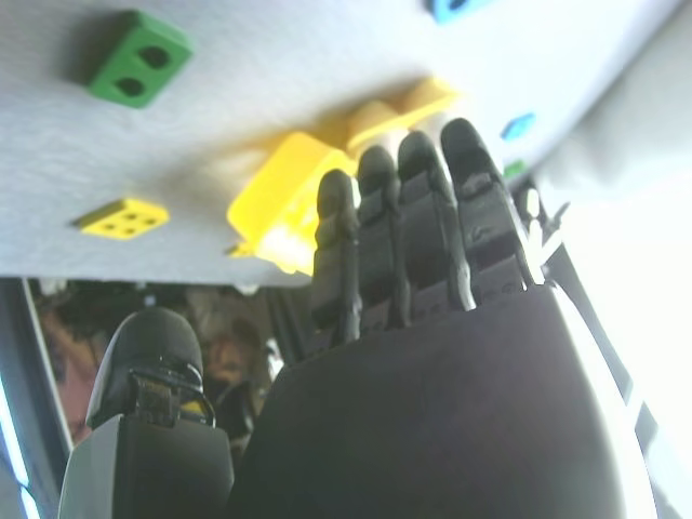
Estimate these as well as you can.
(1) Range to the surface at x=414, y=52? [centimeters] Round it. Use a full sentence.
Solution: The surface at x=414, y=52 is at a depth of 22 cm.
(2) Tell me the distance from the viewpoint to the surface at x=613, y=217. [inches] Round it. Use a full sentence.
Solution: The surface at x=613, y=217 lies at roughly 21 in from the camera.
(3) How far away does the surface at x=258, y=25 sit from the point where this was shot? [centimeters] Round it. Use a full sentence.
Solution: The depth of the surface at x=258, y=25 is 16 cm.
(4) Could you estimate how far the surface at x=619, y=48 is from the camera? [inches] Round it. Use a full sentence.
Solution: The surface at x=619, y=48 appears at a camera distance of 13 in.
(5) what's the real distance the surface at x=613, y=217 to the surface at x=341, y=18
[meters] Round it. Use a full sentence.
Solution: The real-world distance between the surface at x=613, y=217 and the surface at x=341, y=18 is approximately 0.53 m.
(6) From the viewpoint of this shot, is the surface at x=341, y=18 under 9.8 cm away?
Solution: No.
